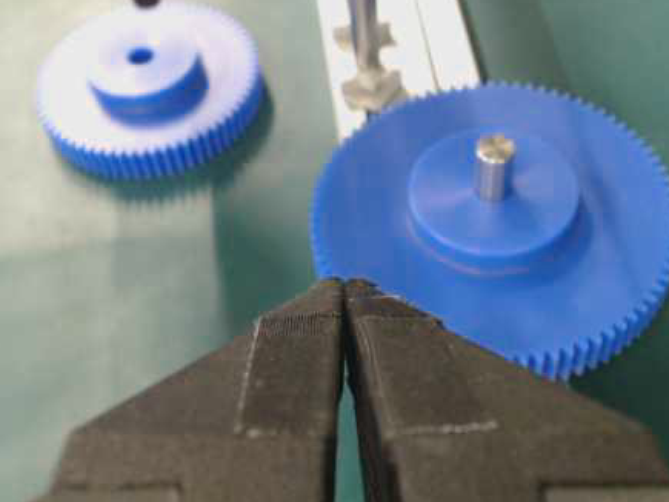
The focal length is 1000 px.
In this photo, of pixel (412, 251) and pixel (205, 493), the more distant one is pixel (412, 251).
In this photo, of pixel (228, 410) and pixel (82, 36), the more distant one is pixel (82, 36).
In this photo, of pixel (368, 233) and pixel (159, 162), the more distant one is pixel (159, 162).
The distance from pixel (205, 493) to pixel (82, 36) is 0.407 meters.
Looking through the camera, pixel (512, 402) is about 0.101 meters away.
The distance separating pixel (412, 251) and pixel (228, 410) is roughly 0.223 meters.
